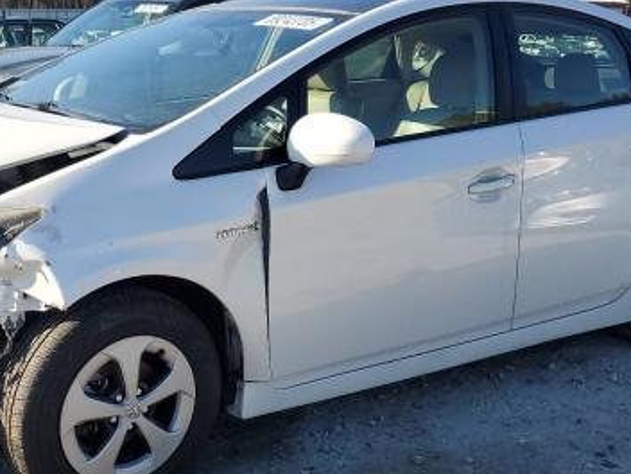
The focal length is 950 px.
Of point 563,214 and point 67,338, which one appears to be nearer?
point 67,338

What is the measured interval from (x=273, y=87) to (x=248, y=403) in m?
1.14

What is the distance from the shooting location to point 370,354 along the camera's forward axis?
12.1 ft

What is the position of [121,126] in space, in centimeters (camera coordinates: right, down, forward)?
(-70, -40, 339)

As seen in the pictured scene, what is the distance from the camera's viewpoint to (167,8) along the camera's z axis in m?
9.75

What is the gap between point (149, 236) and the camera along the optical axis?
9.97 ft

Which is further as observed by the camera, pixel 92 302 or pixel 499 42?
pixel 499 42

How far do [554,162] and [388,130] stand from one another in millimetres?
843

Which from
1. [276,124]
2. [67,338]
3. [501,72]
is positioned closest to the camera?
[67,338]

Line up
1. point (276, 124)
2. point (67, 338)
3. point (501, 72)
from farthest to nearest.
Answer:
point (501, 72)
point (276, 124)
point (67, 338)

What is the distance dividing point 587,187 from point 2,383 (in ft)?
8.65

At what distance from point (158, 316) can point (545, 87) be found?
2104mm

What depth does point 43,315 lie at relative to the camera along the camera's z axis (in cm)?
299

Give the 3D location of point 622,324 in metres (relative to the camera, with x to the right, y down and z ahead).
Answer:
(1.53, 0.44, 4.90)

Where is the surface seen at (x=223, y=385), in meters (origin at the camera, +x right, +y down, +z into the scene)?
(-0.34, 0.54, 3.46)

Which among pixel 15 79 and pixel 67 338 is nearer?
pixel 67 338

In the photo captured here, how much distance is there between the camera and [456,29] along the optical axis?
403 cm

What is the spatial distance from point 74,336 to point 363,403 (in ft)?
5.51

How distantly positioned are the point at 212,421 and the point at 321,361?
480 millimetres

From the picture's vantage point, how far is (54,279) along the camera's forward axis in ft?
9.38

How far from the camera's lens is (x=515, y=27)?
13.8 feet

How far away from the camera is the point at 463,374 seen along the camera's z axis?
15.0 ft

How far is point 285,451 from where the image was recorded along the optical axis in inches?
147
